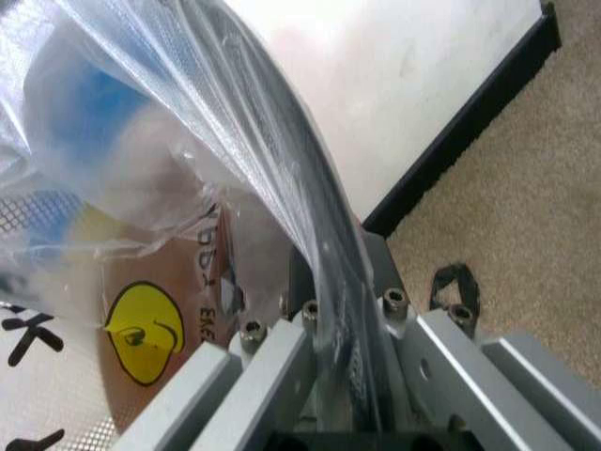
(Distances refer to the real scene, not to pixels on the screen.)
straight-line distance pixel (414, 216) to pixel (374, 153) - 108 mm
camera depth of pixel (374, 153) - 437 mm
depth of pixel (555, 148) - 379 mm
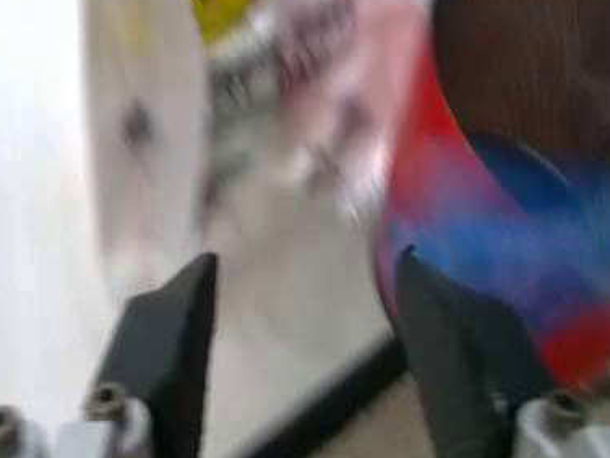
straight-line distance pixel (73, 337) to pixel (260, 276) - 161 mm
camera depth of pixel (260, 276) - 467 mm
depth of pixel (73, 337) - 396 mm
